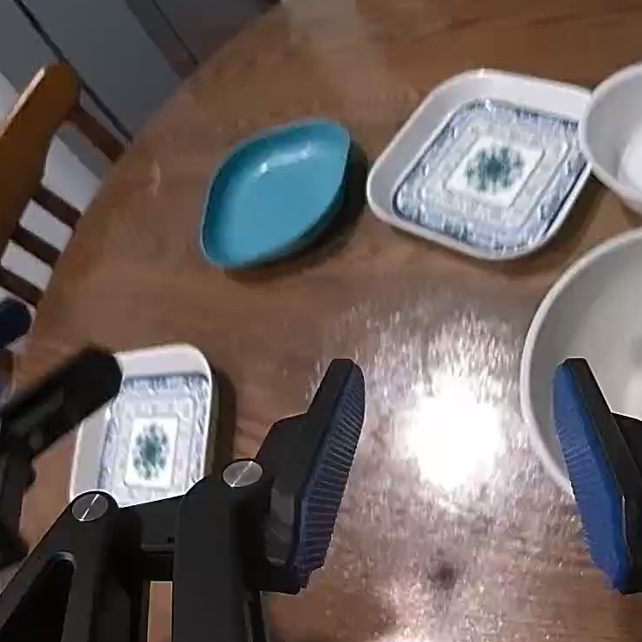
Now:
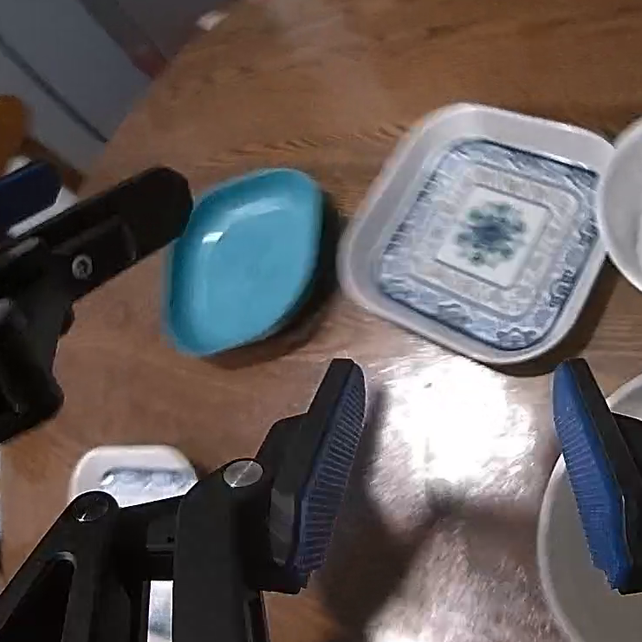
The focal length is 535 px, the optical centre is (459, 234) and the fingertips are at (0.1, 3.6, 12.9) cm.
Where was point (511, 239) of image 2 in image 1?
[511, 172]
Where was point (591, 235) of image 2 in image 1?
[578, 168]
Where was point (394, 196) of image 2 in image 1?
[411, 143]
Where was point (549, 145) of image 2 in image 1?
[546, 103]
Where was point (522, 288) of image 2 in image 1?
[518, 208]
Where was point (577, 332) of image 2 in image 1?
[564, 233]
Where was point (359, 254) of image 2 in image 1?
[378, 186]
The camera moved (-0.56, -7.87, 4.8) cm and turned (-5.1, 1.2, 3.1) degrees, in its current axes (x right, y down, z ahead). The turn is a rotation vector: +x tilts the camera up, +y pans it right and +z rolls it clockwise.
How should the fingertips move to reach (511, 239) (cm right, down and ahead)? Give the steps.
Match in image 1: (511, 172)
Lens distortion: small
Without the rotation = (511, 172) rotated by (5.1, -1.2, -3.1) degrees = (496, 121)
Parallax in y = 121 - 239 = -118 px
Pixels from centre = 121 - 234 = -113 px
Depth = (focal length * move down - pixels from centre * move ahead) / parallax = (535 * (-7.87) - (-113) * 4.8) / (-118) = (-4210.45 - (-542.4)) / (-118) = -3668.05 / (-118) = 31.1 cm
Right of the camera = (x - centre x) * depth / focal length = (511 - 459) * 31.1 / 535 = 3.0 cm
Down from the camera = (y - centre y) * depth / focal length = (239 - 234) * 31.1 / 535 = 0.3 cm
From the fingertips = (right, down, depth) - fingertips = (3.0, 0.3, 31.1) - (0.1, 3.6, 12.9) = (2.9, -3.3, 18.2) cm
Between the fingers? no
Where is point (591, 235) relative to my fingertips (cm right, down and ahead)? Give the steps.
Match in image 1: (578, 168)
Lens distortion: small
Without the rotation = (578, 168) rotated by (5.1, -1.2, -3.1) degrees = (563, 113)
Parallax in y = 113 - 235 = -122 px
Pixels from centre = 113 - 234 = -121 px
Depth = (focal length * move down - pixels from centre * move ahead) / parallax = (535 * (-7.87) - (-121) * 4.8) / (-122) = (-4210.45 - (-580.8)) / (-122) = -3629.65 / (-122) = 29.8 cm
Right of the camera ~ 7.5 cm
Down from the camera ~ 0.1 cm
From the fingertips = (right, down, depth) - fingertips = (7.5, 0.1, 29.8) - (0.1, 3.6, 12.9) = (7.4, -3.5, 16.9) cm
Between the fingers? no
